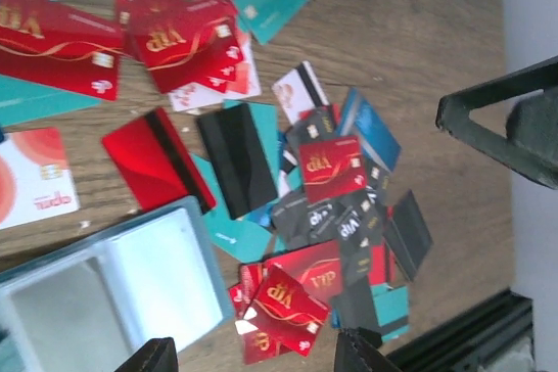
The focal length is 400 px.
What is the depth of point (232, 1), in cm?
32.3
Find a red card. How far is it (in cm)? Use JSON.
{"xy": [36, 39], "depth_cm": 24.2}
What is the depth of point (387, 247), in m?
0.450
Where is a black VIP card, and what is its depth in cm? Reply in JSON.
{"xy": [228, 131], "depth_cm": 32.3}
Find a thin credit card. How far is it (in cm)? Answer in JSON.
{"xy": [146, 149], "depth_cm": 28.4}
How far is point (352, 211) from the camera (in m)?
0.406
